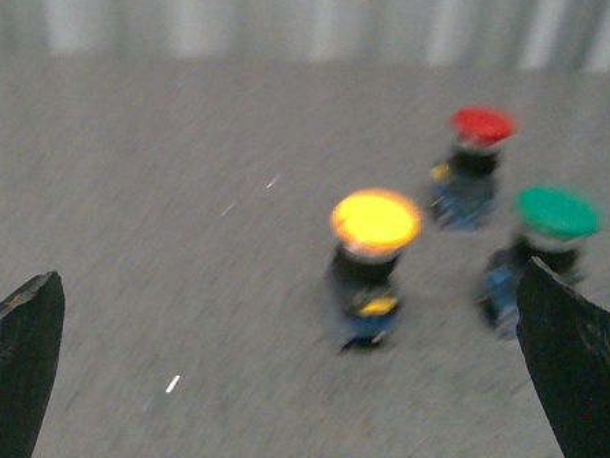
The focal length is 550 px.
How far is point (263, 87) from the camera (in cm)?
58.8
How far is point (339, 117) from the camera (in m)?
0.523
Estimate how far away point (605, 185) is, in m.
0.422
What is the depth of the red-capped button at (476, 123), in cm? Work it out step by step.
Physical size ≈ 3.7 cm
Endpoints: (451, 116), (511, 134)
Apparent size = sqrt((511 - 451)^2 + (134 - 116)^2) = 63 px
Depth = focal length * physical size / apparent size = 550 * 3.7 / 63 = 32.3 cm
